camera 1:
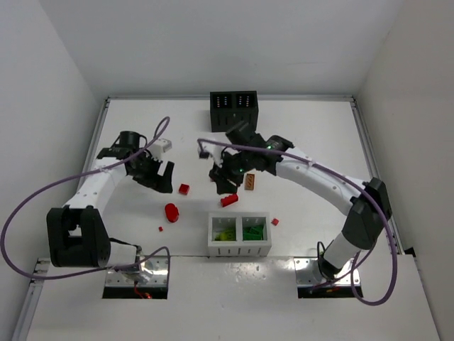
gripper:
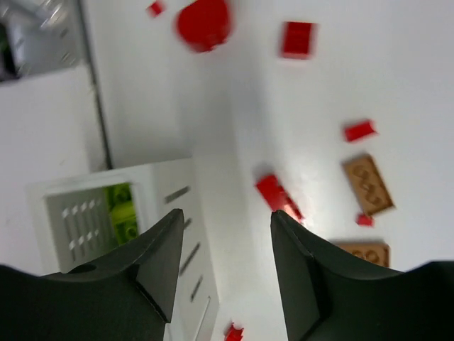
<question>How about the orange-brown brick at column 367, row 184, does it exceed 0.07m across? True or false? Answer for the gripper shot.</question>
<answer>false</answer>
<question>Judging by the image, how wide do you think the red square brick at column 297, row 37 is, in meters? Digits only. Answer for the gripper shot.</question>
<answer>0.031</answer>
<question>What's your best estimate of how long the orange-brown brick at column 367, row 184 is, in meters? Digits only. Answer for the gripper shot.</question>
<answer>0.065</answer>
